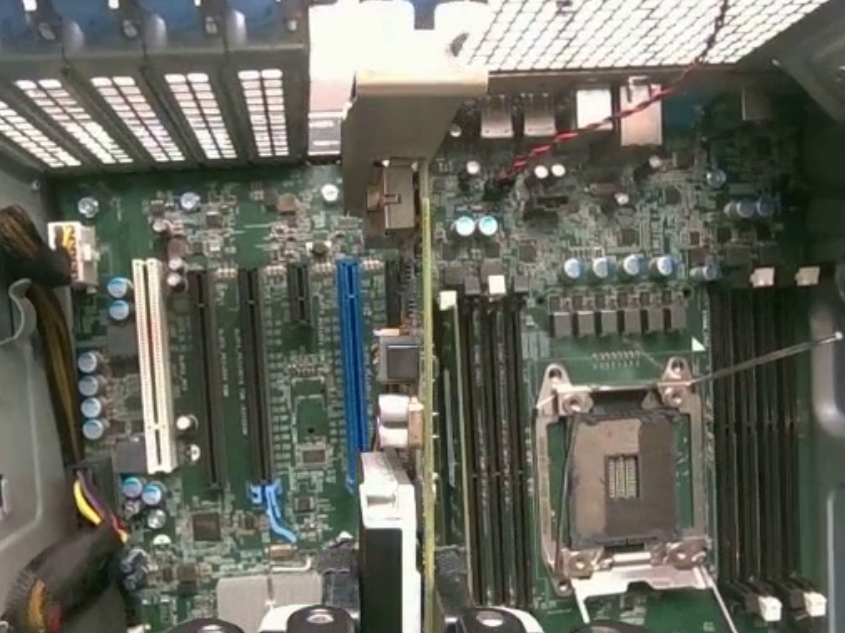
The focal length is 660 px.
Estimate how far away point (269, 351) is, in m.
0.276
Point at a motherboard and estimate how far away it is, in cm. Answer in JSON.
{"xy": [249, 334], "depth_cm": 27.3}
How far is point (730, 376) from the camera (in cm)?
28.7
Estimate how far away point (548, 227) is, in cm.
28.2
